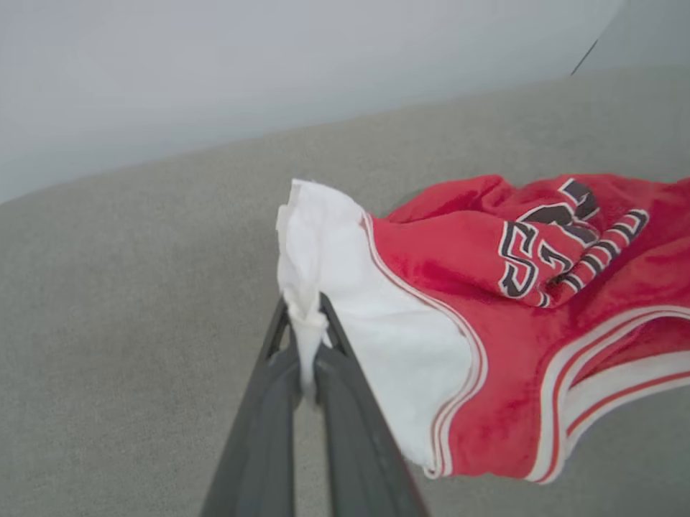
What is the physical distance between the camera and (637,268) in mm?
246

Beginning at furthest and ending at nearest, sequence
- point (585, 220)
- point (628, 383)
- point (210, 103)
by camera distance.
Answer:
1. point (210, 103)
2. point (585, 220)
3. point (628, 383)

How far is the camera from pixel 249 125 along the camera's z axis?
50.1cm

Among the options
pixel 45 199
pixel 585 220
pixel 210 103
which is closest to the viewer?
pixel 585 220

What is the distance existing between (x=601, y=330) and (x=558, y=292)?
0.035 metres

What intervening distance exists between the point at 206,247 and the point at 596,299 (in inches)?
12.29

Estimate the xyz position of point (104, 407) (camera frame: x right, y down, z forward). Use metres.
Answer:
(-0.191, 0.120, 0.263)

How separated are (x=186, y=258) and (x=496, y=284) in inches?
10.18

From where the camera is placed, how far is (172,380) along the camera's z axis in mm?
275

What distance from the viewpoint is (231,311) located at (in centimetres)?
30.2

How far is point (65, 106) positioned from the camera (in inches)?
14.44

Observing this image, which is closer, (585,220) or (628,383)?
(628,383)

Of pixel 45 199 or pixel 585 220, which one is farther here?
pixel 45 199

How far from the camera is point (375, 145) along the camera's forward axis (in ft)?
1.316

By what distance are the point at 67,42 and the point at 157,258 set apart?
24.2 centimetres

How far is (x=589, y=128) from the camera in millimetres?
444

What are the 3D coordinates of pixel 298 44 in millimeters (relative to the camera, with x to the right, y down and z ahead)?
(-57, -268, 427)

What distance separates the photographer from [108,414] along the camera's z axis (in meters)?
0.261

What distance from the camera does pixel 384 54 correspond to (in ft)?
1.622

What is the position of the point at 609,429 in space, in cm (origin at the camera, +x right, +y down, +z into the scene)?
(21.5, 14.0, 30.6)

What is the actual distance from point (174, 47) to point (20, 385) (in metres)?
0.368

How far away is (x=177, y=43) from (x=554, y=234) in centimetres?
41.1

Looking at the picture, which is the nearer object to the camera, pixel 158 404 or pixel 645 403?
pixel 158 404
